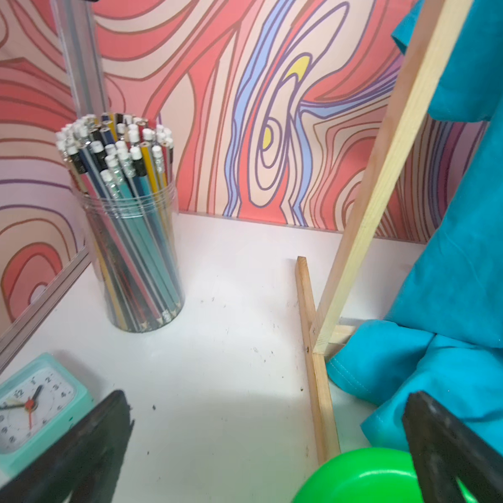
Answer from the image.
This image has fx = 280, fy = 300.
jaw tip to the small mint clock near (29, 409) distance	22 cm.
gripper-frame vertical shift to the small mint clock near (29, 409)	Down: 11 cm.
